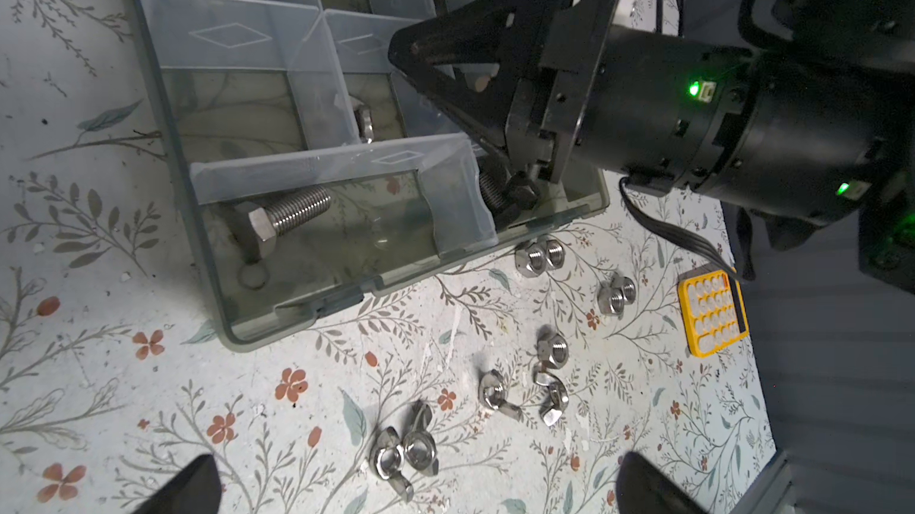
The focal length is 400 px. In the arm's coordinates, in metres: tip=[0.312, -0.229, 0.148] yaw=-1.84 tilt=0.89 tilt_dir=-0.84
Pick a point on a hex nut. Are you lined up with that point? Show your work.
Hex nut: pixel (530, 254)
Spot straight below the gripper: (266, 413)
Gap right in the image ≈ 0.192 m
Gap up in the image ≈ 0.100 m
Image right, in the arm's axes = (cos(yaw), sin(yaw)) = (cos(-1.84), sin(-1.84)) = (-0.266, -0.964)
Image up, in the arm's axes = (-sin(yaw), cos(yaw)) = (0.964, -0.266)
Move = gap right · image right + gap up · image up = 0.192 · (-0.266, -0.964) + 0.100 · (0.964, -0.266) = (0.045, -0.212) m
Target = tip + move = (0.312, -0.229) + (0.045, -0.212) = (0.357, -0.441) m
Length of the move = √(0.045² + (-0.212)²) = 0.217 m
Lined up (within 0.02 m)? 0.217 ≥ 0.02, so no
